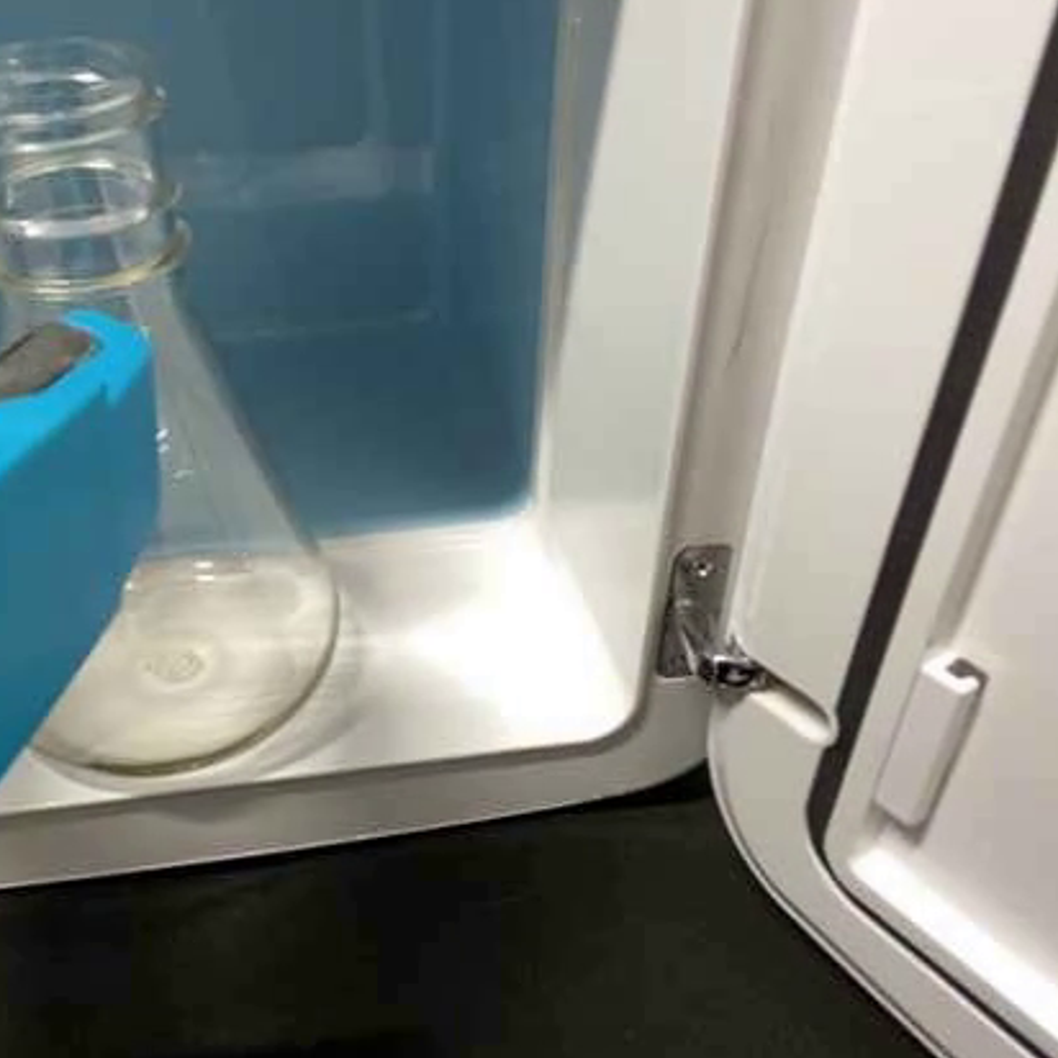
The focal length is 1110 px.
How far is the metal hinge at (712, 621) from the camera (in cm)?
22.0
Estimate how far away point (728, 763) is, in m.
0.234
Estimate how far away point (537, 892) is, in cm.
25.1
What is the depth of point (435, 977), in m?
0.237
